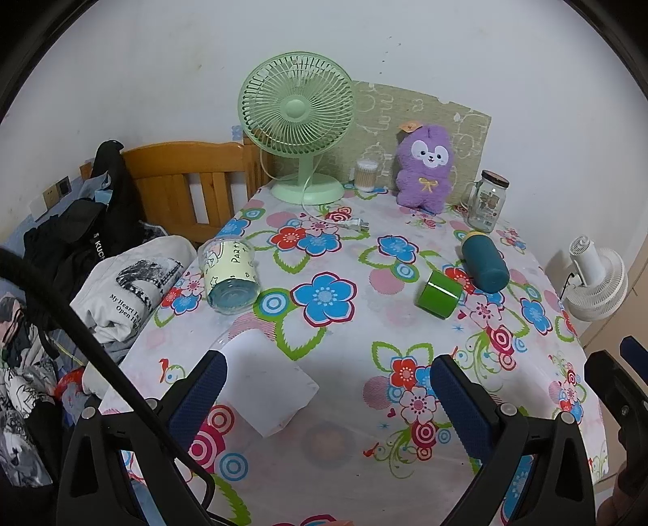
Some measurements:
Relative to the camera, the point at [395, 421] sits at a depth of 21 cm.
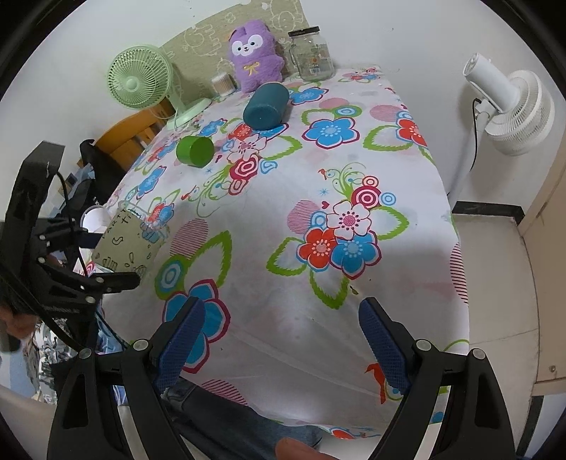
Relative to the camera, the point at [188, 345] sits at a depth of 9 cm.
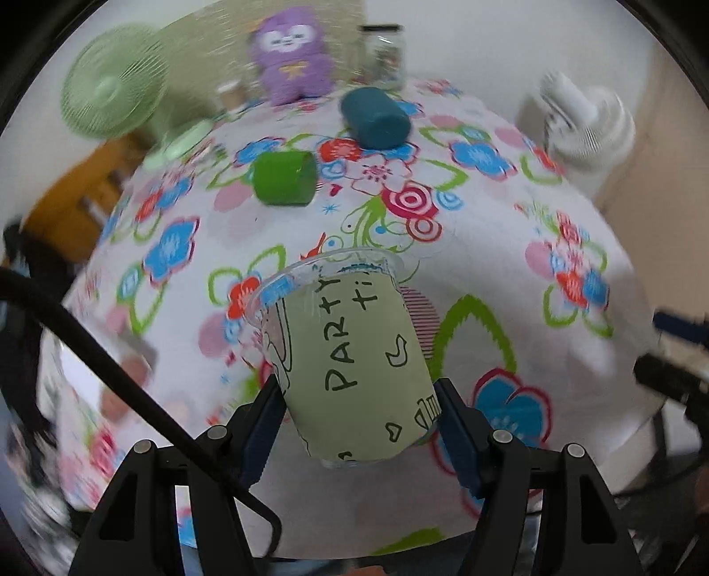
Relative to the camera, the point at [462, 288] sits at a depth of 19 cm.
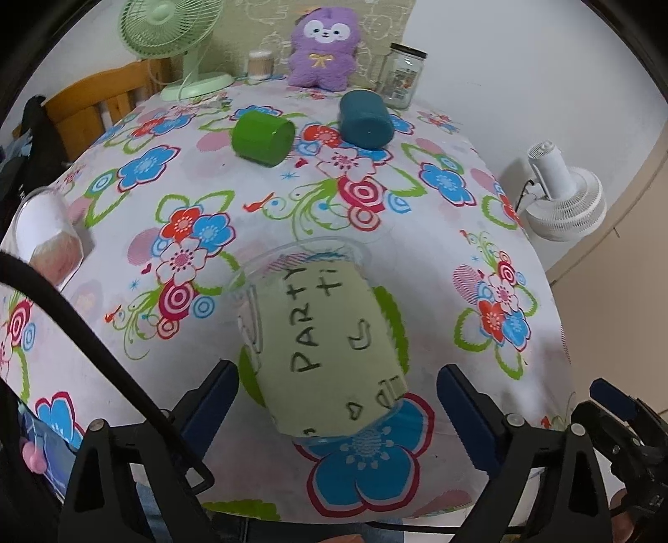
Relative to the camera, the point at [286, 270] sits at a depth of 9 cm.
